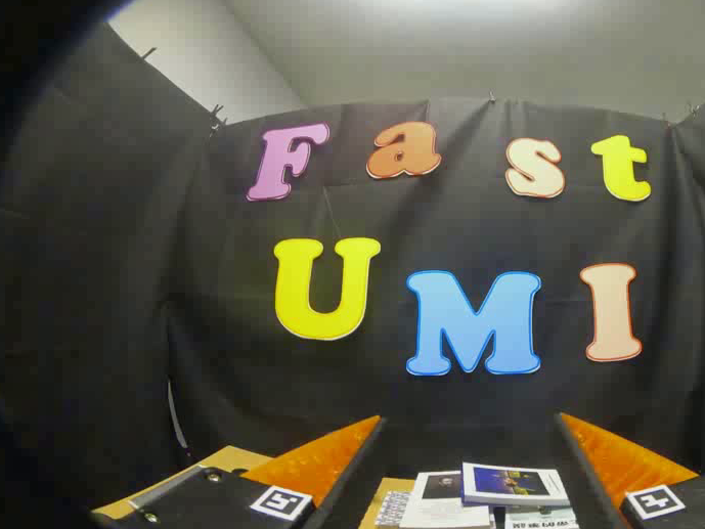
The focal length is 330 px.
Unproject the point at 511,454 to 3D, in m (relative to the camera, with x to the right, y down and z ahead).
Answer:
(0.371, 0.578, 0.673)

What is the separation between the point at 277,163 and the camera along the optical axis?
4.064 feet

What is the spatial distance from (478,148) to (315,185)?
0.549m

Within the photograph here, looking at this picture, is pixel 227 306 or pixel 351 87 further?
pixel 351 87

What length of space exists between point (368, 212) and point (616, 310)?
77.8 centimetres

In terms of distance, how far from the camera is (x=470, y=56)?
217.6 cm

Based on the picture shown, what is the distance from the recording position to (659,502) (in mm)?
36

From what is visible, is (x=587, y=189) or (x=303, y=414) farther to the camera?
(x=303, y=414)

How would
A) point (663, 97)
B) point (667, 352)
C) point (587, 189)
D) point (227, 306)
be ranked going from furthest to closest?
point (663, 97) → point (227, 306) → point (587, 189) → point (667, 352)

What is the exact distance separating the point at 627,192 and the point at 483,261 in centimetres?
51.8

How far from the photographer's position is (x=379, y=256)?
0.952 metres

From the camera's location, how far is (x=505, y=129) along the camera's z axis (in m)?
0.942

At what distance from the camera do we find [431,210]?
93.1 centimetres

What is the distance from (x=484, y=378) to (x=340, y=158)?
92.3cm

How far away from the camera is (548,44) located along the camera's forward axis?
1.755m

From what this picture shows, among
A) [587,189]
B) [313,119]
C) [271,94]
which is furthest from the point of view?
[271,94]

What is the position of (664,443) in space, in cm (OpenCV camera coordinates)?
(76.4, 55.5, 46.4)

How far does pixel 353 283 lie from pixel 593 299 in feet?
2.175

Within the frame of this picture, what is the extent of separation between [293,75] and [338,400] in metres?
3.468

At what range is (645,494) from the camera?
0.043 m

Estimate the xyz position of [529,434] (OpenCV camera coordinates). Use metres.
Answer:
(0.420, 0.509, 0.670)

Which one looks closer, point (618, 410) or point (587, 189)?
point (618, 410)

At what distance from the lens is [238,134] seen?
4.613ft
